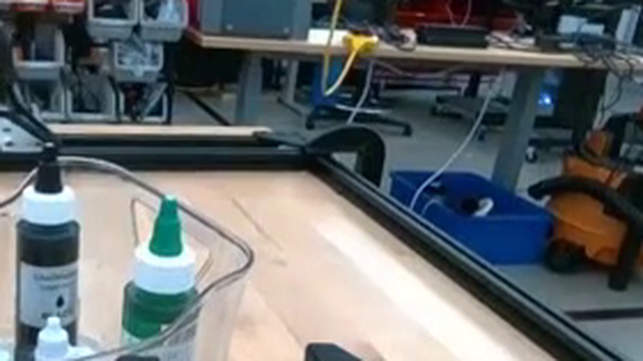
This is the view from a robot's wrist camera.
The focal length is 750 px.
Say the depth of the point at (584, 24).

Approximately 374.7 cm.

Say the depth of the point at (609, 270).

Approximately 278.7 cm.

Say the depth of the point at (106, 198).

Approximately 40.9 cm.

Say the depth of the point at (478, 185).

Approximately 294.7 cm.

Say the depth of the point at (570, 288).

Approximately 266.8 cm.

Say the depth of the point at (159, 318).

Approximately 30.5 cm.

